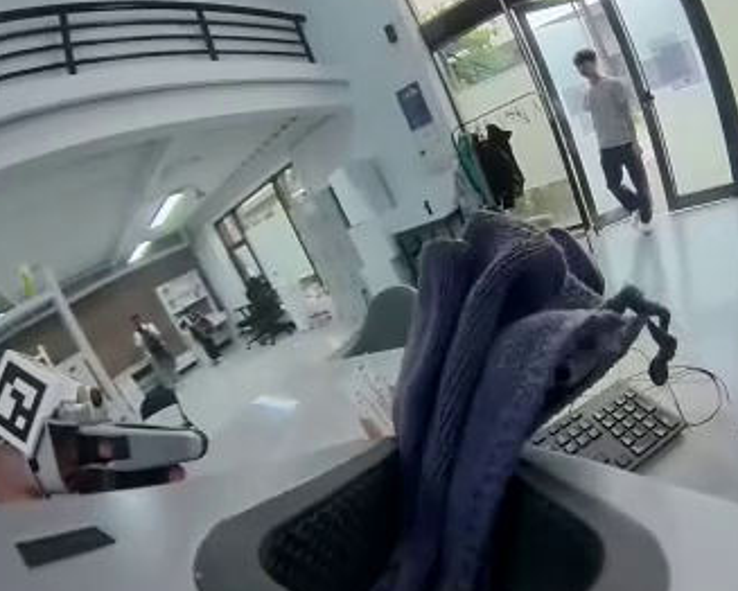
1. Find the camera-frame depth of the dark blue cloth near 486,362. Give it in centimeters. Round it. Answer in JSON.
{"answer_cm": 9}
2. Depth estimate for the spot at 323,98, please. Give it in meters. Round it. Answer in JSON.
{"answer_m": 3.25}
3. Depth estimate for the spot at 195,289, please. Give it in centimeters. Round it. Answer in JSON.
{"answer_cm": 570}
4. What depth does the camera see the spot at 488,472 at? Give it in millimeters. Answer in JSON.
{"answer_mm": 76}
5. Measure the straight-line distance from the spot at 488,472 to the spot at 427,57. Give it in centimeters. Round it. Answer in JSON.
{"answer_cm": 387}
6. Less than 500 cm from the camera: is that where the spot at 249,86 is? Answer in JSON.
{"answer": true}
